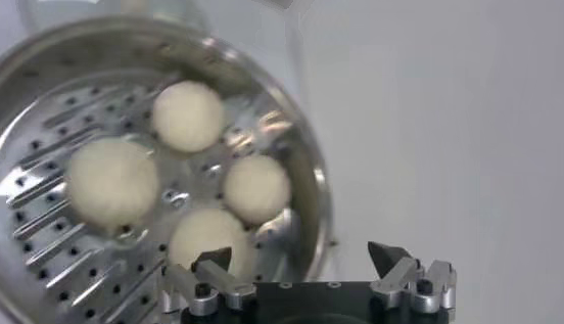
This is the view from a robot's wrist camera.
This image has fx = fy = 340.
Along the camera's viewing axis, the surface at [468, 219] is 44.3 cm out.
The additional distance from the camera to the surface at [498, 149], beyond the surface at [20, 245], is 17.2 cm.
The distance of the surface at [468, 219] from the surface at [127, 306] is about 41.6 cm.
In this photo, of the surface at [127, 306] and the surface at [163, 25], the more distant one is the surface at [163, 25].
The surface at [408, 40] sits 55.6 cm from the camera.
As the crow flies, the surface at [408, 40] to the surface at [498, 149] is 23.6 cm.
